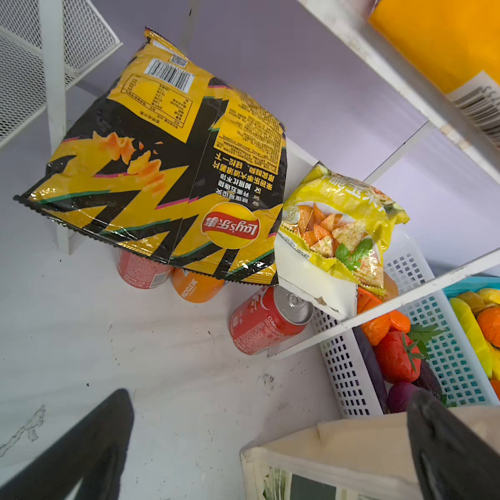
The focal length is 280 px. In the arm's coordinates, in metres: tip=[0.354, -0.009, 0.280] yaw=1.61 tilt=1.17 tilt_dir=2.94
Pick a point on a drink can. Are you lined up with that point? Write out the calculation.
Drink can: at (273, 315)
Going straight down, the gripper lands at: (136, 451)
Gap right in the picture ≈ 0.090 m
Gap up in the picture ≈ 0.111 m
Picture right, in the arm's axes = (cos(yaw), sin(yaw)) = (cos(1.61), sin(1.61)) = (-0.039, 0.999)
Picture up, in the arm's axes = (-sin(yaw), cos(yaw)) = (-0.999, -0.039)
Move = gap right · picture right + gap up · picture up = 0.090 · (-0.039, 0.999) + 0.111 · (-0.999, -0.039) = (-0.114, 0.086) m
New position = tip + move = (0.354, -0.009) + (-0.114, 0.086) = (0.240, 0.077) m
Length of the move = √((-0.114)² + 0.086²) = 0.143 m
Lined up (within 0.02 m)? 0.143 ≥ 0.02, so no
